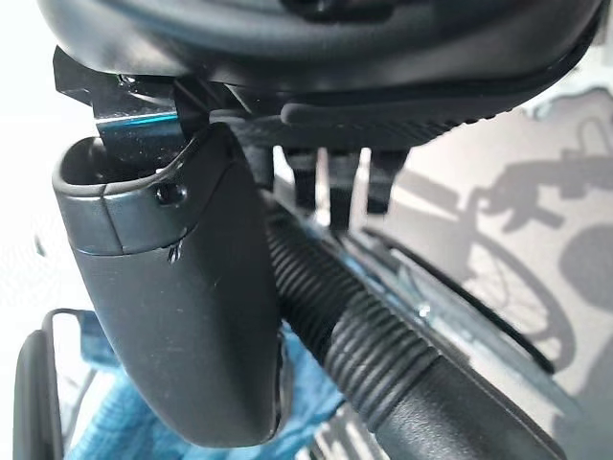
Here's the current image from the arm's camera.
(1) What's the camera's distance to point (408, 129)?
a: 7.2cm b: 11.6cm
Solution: a
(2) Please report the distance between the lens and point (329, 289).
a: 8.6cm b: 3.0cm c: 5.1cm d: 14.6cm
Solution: a
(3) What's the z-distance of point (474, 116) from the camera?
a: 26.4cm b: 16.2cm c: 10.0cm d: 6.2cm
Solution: d
